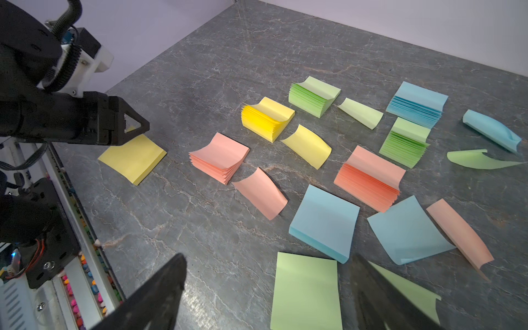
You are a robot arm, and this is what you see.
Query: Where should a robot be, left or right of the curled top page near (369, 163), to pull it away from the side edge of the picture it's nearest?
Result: left
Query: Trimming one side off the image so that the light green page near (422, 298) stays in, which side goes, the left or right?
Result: left
